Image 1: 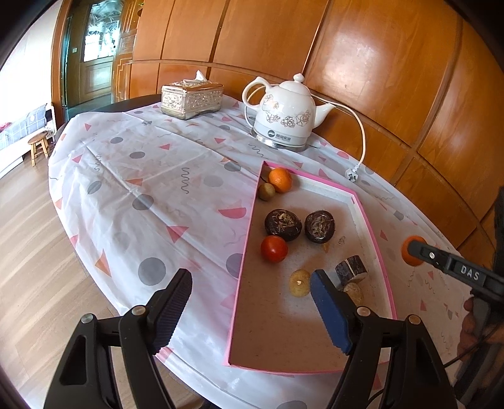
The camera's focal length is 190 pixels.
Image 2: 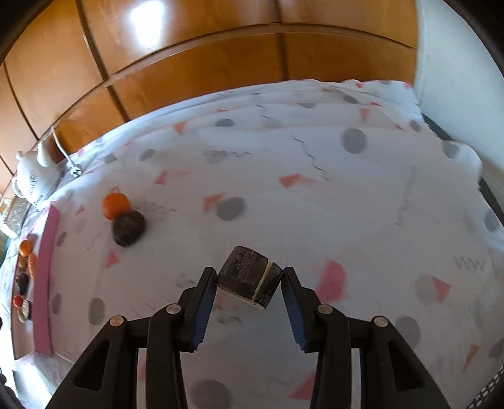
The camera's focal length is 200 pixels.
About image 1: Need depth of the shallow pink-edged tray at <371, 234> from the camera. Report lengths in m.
0.253
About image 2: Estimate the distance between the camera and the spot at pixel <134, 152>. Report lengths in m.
0.295
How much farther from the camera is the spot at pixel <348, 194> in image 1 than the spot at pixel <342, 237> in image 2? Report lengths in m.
0.180
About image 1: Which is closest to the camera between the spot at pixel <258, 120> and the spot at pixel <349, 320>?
spot at pixel <349, 320>
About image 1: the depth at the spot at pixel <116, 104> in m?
0.498
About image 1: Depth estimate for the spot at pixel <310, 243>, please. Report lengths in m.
0.246
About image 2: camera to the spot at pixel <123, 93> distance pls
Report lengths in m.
0.325
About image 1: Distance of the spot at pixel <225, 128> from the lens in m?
0.460
